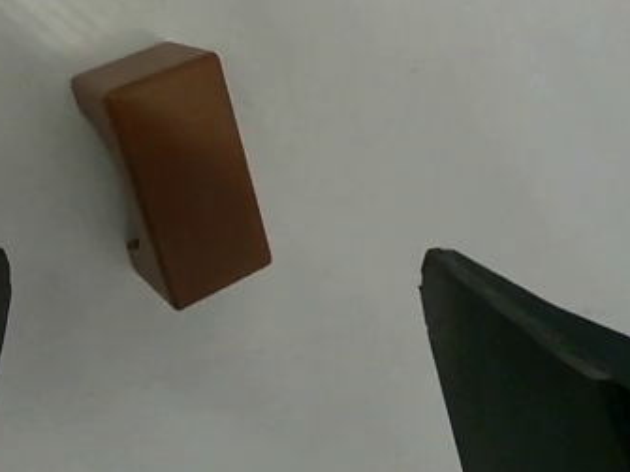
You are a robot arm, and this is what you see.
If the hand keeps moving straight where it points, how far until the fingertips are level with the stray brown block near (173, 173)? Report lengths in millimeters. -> Roughly 25 millimeters.
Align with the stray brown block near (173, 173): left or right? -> Left.
